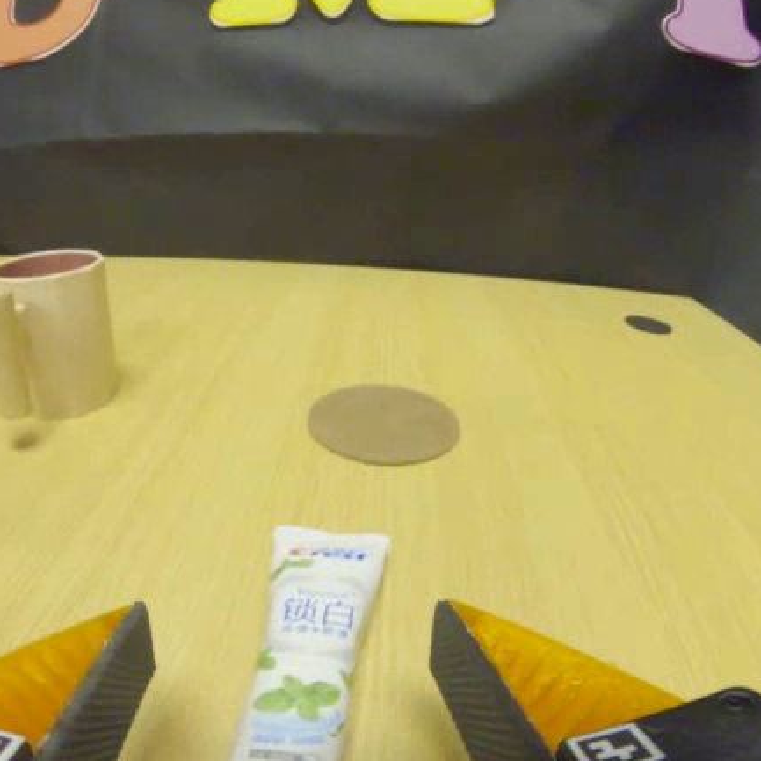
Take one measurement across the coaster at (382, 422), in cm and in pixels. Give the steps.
Physical size: about 9.2 cm
Opposite edges: (308, 425), (459, 425)
Size in the image = 459 - 308 = 151 px
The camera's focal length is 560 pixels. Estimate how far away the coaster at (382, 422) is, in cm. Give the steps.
Depth = focal length * physical size / size in the image = 560 * 9.2 / 151 = 34.1 cm
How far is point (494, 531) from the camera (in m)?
0.24
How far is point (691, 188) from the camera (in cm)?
51.0
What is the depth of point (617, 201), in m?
0.55
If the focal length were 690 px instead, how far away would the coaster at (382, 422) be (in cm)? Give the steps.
Depth = focal length * physical size / size in the image = 690 * 9.2 / 151 = 42.0 cm
